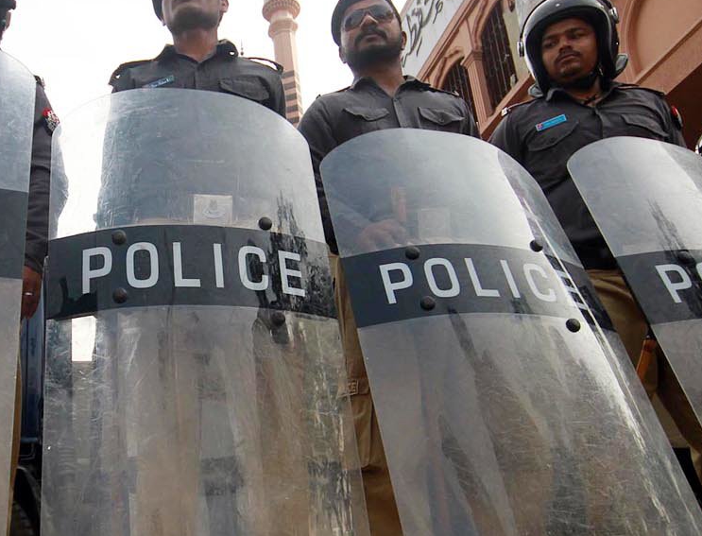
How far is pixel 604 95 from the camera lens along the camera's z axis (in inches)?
105

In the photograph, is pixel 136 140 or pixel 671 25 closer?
pixel 136 140

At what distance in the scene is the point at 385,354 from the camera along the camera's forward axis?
146 centimetres

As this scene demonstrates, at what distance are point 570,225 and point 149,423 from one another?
1471 mm

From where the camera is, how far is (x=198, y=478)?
1.22 m

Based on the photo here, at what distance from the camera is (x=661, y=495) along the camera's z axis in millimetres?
1382

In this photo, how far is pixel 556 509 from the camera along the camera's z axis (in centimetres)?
131

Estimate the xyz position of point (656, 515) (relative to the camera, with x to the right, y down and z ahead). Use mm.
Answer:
(484, 397, 1349)

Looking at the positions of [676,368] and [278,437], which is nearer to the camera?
[278,437]

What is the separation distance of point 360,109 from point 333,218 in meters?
0.84

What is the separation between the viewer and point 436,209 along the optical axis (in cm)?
168

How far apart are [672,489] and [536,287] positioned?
428mm

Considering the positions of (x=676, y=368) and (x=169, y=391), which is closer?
(x=169, y=391)

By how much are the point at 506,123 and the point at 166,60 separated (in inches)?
42.2

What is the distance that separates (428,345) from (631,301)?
981 mm

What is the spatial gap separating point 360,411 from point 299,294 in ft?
1.90

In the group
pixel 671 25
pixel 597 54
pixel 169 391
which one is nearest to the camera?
pixel 169 391

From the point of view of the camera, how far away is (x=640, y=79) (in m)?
7.04

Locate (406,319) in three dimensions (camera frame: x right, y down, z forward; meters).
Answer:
(0.10, 0.10, 1.49)

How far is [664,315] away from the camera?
68.5 inches

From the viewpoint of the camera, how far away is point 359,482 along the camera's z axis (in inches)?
53.4

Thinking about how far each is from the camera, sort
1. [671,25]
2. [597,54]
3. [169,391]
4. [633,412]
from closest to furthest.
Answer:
[169,391] → [633,412] → [597,54] → [671,25]

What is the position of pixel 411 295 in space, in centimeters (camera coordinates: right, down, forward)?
(11, 5, 152)
